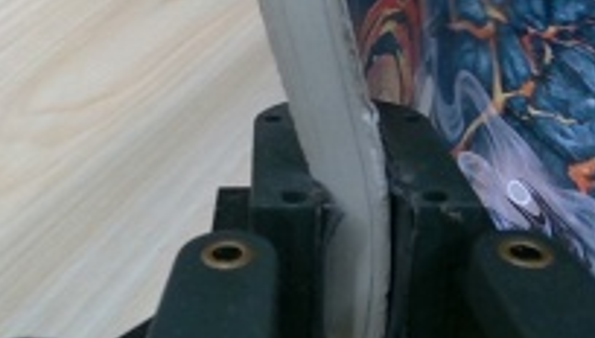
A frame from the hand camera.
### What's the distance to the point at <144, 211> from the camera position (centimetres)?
18.2 cm

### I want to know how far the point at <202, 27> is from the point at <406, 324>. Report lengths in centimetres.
17.6 cm

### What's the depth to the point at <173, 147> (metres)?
0.197 m

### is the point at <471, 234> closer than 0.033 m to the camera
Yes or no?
No

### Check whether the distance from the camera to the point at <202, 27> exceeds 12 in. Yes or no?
No

